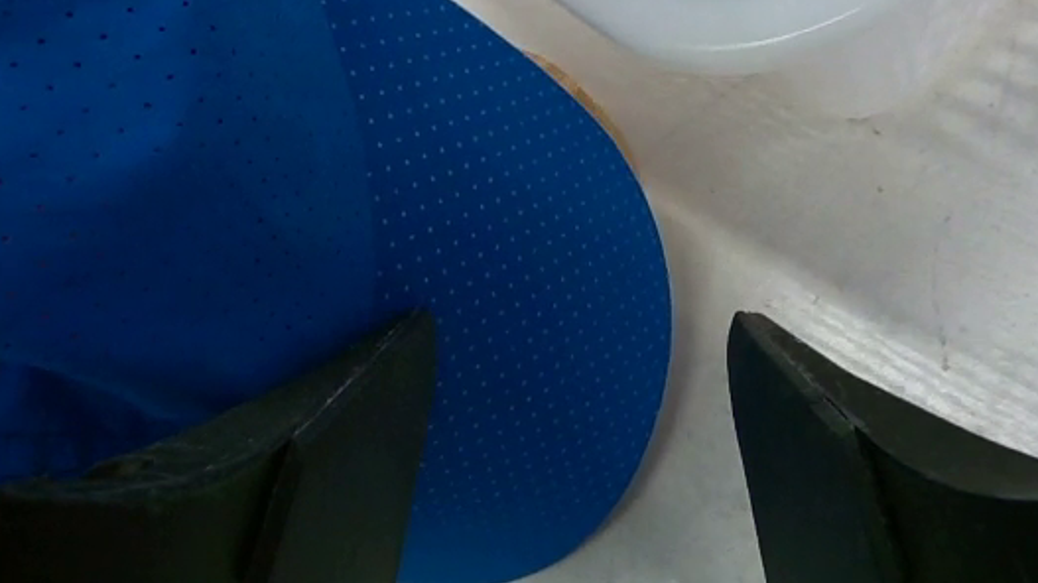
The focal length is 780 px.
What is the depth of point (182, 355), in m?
0.12
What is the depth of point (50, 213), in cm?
10.1
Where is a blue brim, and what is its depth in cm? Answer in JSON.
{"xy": [526, 339], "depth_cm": 15.9}
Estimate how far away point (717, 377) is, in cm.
20.4
